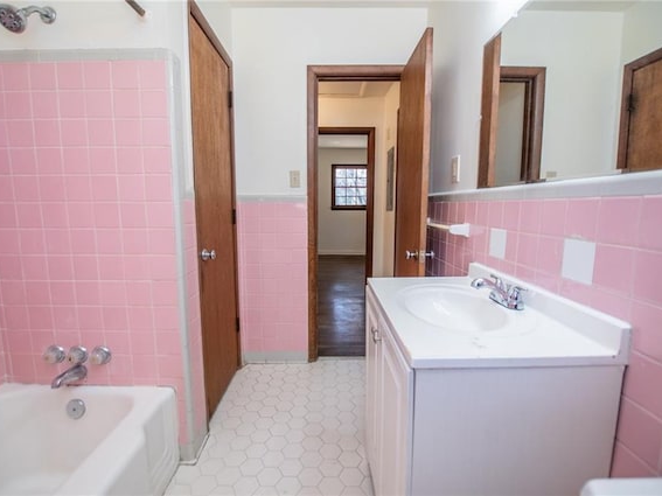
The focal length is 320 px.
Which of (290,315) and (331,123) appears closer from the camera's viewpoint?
(290,315)

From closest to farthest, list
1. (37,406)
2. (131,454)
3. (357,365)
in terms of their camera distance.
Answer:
(131,454) < (37,406) < (357,365)

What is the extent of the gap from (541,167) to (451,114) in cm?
90

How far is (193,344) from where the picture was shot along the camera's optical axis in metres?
1.47

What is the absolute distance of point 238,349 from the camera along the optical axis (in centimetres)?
229

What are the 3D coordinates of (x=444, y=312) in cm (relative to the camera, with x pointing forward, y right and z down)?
(125, 43, 25)

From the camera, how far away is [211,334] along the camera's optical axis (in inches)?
69.3

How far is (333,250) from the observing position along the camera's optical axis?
6942 millimetres

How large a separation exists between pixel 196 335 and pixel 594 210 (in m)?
1.55

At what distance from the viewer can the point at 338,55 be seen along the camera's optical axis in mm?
2165

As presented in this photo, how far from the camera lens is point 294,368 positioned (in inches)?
90.3

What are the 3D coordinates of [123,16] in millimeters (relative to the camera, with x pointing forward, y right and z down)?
(1212, -795, -881)

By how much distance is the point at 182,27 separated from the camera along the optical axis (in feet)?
4.43

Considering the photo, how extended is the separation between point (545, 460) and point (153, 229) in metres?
1.44

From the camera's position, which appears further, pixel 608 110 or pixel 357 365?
pixel 357 365

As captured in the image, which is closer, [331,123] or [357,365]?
[357,365]

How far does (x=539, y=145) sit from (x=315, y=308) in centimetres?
169

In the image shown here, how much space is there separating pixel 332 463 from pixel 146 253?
123cm

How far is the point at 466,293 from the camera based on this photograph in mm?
1240

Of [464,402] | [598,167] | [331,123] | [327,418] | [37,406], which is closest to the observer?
[464,402]

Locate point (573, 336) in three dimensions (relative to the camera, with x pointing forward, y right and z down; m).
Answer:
(0.83, 0.60, 0.22)

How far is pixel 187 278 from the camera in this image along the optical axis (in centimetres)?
140

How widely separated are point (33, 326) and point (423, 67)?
2.17m
